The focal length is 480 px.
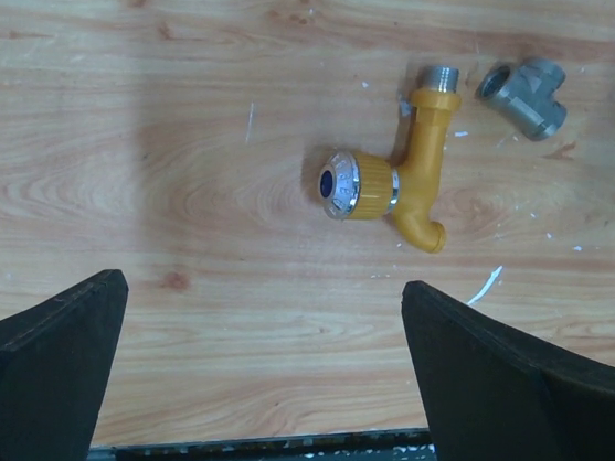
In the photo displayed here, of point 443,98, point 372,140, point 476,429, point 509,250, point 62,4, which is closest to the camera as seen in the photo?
point 476,429

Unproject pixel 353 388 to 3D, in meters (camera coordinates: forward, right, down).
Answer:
(0.334, 0.031, 0.109)

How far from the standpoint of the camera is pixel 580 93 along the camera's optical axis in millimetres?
318

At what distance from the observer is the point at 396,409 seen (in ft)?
1.138

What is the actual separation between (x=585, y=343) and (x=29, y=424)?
1.277ft

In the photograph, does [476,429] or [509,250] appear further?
[509,250]

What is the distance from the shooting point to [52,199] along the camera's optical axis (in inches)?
10.00

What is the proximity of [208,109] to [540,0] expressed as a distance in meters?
0.209

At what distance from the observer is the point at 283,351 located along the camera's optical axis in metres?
0.313

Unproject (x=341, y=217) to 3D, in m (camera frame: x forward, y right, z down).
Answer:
(0.266, 0.018, -0.007)

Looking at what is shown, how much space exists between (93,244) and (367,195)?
15.8 cm

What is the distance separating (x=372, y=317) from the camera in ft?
1.059

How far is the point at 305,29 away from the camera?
10.45 inches

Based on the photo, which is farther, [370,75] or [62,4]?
[370,75]

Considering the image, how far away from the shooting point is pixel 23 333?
89mm

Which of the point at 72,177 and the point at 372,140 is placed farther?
the point at 372,140

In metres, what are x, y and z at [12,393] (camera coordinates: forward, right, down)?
(0.081, -0.053, 0.029)

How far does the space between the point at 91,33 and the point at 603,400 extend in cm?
26.2

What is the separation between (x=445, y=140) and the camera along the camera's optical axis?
0.303 metres

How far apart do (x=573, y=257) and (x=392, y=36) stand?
202 millimetres

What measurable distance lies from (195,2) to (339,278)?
0.598 ft

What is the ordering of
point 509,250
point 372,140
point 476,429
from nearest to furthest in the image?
1. point 476,429
2. point 372,140
3. point 509,250

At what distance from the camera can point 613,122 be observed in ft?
1.081
